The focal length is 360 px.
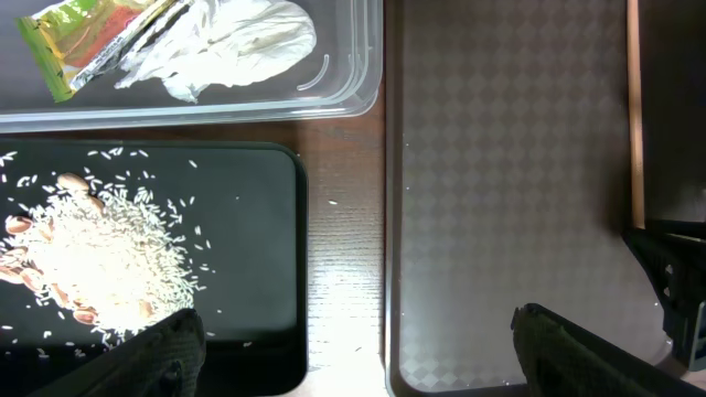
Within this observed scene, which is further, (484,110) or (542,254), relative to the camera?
(542,254)

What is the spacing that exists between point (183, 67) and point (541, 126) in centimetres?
25.6

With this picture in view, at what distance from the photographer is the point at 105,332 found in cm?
27.5

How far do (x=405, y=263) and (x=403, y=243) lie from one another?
1.7cm

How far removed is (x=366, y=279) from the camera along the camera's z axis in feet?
0.957

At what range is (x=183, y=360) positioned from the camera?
0.293 feet

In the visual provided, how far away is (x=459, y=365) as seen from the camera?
32.0 centimetres

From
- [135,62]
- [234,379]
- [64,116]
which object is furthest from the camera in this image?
[234,379]

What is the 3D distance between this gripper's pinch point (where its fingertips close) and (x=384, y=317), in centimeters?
21.8

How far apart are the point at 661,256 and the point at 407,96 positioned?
0.718ft

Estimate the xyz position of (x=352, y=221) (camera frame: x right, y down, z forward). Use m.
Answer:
(-0.002, 0.017, 0.278)

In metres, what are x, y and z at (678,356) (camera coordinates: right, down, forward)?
(0.208, 0.101, 0.228)

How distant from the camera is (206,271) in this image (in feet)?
0.895

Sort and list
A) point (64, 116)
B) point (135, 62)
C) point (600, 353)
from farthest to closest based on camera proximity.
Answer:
point (64, 116) → point (135, 62) → point (600, 353)

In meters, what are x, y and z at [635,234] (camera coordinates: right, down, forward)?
(0.223, 0.028, 0.282)

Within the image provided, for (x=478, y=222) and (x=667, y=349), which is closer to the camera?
(x=478, y=222)

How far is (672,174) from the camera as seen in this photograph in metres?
0.298

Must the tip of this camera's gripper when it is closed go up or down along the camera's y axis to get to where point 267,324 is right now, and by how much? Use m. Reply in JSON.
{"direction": "down", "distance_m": 0.068}

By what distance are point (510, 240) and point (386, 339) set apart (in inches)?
5.22

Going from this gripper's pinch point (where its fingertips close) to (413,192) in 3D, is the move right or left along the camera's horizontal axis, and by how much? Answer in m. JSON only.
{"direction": "right", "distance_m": 0.045}

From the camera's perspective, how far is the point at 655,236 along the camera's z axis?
0.851 feet

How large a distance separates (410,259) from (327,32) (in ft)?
0.591

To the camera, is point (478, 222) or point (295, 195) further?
point (478, 222)

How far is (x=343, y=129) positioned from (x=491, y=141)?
0.372ft

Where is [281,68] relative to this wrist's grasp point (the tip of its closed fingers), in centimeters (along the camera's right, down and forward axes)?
(-4.4, -11.4, 12.5)

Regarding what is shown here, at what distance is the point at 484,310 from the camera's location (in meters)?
0.309

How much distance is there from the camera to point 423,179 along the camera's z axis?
275mm
